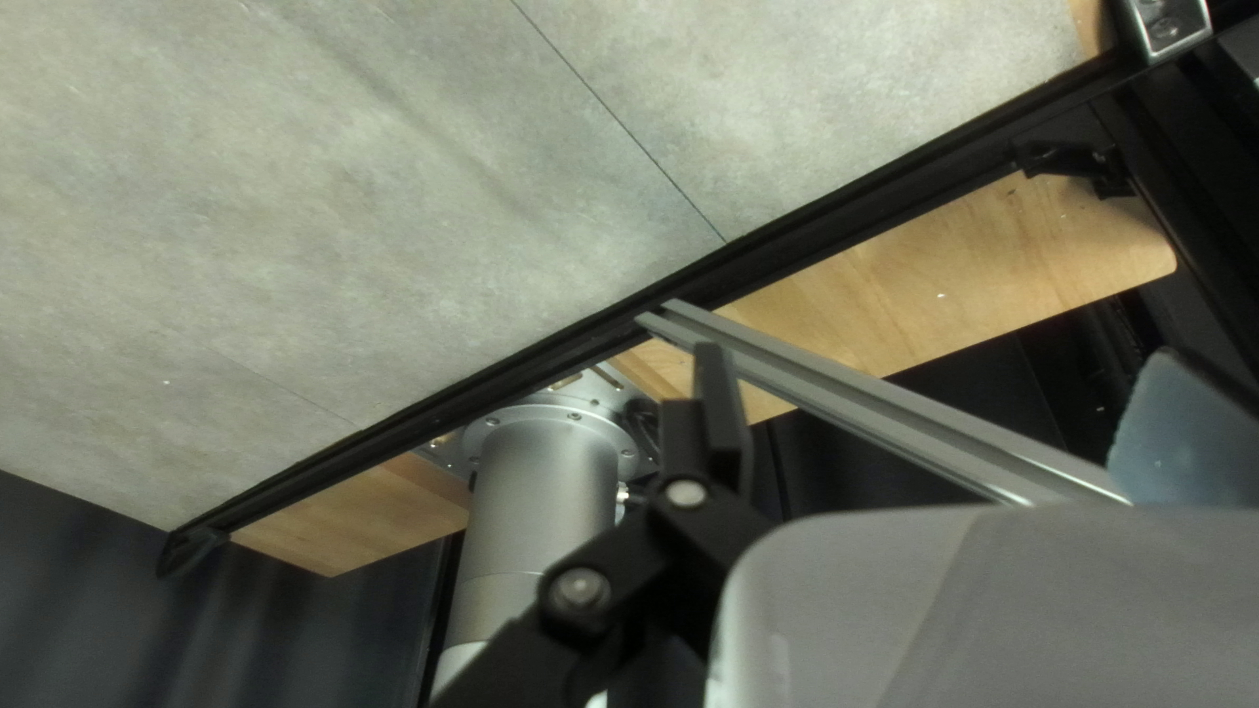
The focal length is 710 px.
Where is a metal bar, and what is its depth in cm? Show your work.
Location: (852, 399)
Opposite edges: (871, 441), (894, 384)
Span in the image = sqrt((894 - 871)^2 + (441 - 384)^2) = 61 px
True span ≈ 2.2 cm
Distance from the camera = focal length * true span / span in the image = 710 * 2.2 / 61 = 25.6 cm
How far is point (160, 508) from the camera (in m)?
0.618
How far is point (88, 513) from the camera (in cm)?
69.3
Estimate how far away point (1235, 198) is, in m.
0.219
